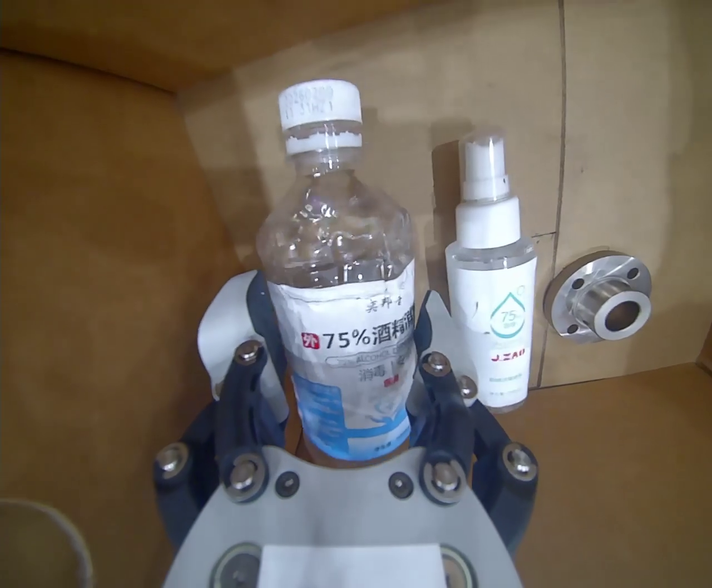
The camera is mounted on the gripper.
Width of the white cap seen at (x=315, y=101) please. Around 1.2 centimetres, I'd say.
Of the two, the bottle seen at (x=335, y=250) and the round metal flange seen at (x=599, y=297), which one is farther back? My answer is the round metal flange.
What is the longest dimension of the white cap seen at (x=315, y=101)? Approximately 2.7 centimetres.
